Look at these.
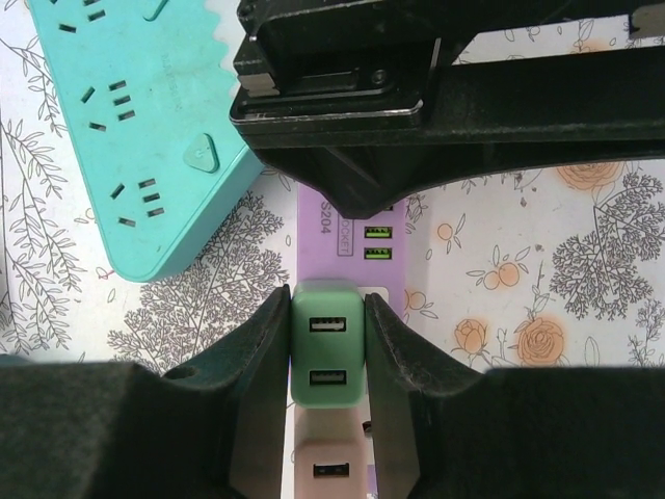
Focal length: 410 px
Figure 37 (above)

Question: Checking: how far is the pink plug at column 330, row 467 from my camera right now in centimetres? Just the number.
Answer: 14.3

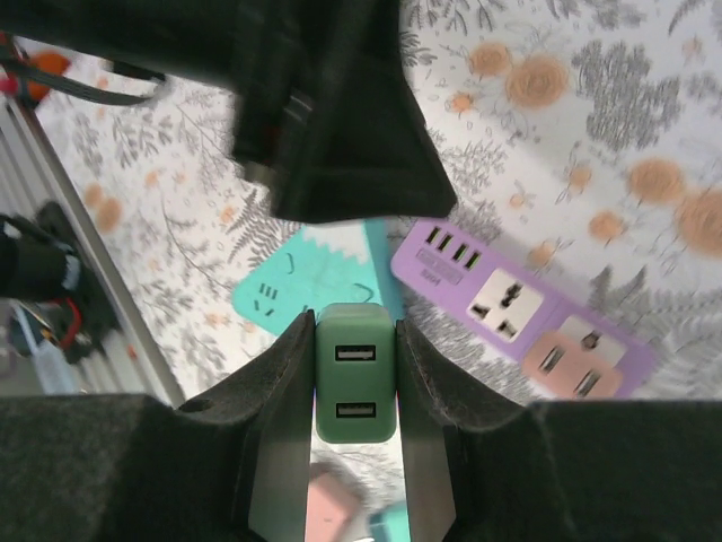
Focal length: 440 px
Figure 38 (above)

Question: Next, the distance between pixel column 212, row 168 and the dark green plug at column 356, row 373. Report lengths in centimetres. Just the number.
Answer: 35.2

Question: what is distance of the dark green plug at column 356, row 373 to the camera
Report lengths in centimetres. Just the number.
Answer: 13.3

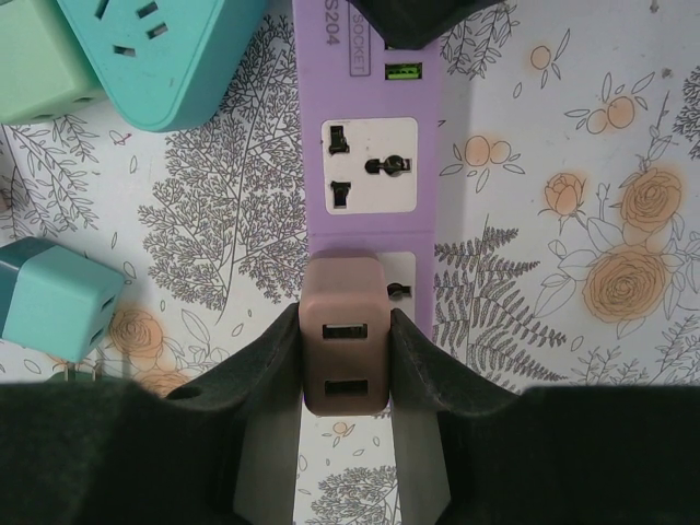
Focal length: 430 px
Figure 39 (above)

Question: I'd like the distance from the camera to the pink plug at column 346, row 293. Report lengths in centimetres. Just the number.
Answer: 12.4

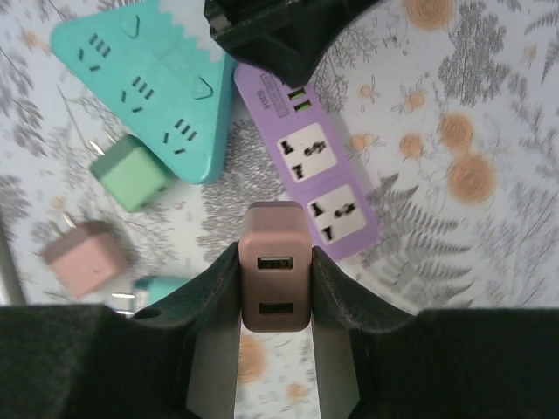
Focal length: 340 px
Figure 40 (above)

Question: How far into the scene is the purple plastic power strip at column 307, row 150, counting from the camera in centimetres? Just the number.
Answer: 24.7

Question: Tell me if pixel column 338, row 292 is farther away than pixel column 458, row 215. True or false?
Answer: False

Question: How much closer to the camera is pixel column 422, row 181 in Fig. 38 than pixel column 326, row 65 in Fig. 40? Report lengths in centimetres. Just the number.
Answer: 9.3

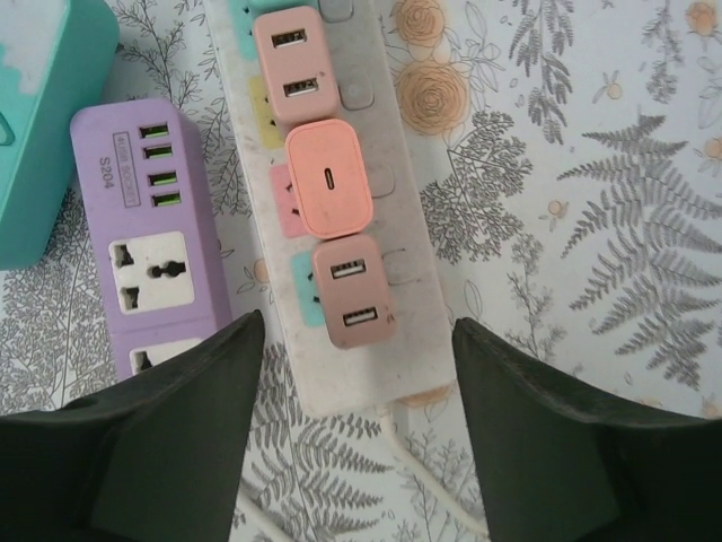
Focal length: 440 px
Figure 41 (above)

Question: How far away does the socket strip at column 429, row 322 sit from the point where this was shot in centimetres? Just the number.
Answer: 21.2

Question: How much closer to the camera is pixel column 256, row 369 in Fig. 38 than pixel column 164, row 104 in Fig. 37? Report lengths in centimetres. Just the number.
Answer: 7.1

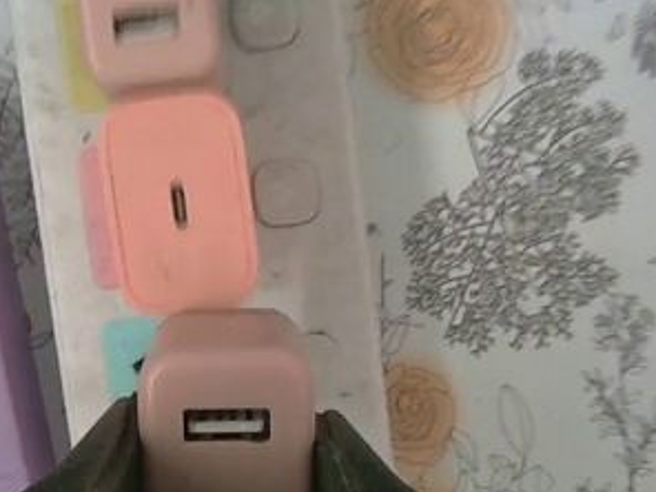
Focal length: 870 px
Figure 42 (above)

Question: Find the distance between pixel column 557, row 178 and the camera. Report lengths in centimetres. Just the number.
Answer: 25.0

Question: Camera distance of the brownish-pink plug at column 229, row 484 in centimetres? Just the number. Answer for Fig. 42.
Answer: 12.5

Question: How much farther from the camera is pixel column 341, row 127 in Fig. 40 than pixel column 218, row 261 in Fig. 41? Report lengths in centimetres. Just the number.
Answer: 5.4

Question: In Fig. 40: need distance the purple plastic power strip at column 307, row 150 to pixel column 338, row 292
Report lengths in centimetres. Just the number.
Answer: 16.9

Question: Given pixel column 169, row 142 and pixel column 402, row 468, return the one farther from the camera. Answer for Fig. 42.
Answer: pixel column 402, row 468

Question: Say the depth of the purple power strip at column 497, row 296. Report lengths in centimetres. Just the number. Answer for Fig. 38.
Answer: 26.9

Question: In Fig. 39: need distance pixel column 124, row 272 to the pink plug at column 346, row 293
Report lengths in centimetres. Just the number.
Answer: 13.1

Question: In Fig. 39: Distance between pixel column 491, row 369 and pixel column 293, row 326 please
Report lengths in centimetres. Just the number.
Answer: 13.7

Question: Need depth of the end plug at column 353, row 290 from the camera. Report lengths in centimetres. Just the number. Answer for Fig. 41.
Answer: 16.8

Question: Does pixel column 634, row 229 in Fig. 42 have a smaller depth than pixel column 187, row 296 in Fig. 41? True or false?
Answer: False

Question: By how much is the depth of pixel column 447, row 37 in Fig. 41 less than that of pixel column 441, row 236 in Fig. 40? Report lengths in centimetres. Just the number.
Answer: 4.2

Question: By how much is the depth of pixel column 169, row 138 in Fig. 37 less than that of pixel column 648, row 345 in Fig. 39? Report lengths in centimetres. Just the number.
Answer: 4.8

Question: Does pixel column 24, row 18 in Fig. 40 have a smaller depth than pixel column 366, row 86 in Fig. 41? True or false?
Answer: False

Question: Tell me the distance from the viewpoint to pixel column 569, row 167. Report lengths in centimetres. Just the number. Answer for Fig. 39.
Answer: 18.6

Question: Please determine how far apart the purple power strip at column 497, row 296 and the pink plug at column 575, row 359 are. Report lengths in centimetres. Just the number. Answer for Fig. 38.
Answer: 5.6

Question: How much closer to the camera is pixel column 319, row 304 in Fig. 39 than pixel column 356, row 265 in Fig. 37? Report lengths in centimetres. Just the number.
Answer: 6.0

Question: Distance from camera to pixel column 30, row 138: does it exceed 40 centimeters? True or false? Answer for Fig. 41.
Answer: False

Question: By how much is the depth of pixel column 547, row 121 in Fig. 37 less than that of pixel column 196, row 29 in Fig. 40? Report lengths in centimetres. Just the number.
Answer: 15.1

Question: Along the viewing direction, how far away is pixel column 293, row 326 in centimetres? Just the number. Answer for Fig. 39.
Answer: 12.1

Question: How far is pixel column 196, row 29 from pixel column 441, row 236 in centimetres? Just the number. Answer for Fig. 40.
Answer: 24.3

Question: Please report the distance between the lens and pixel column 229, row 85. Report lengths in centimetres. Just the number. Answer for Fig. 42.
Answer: 20.7

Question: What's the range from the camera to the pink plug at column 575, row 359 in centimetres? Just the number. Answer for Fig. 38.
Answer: 24.5

